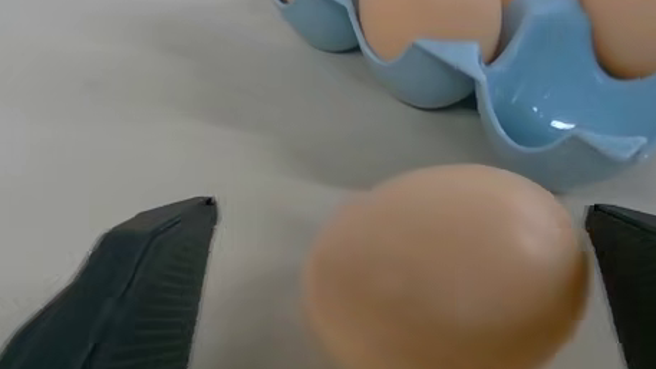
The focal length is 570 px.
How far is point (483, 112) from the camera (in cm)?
13.9
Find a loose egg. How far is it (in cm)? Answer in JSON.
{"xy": [447, 277], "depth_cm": 8.0}
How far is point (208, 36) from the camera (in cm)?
19.9
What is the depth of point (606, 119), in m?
0.153
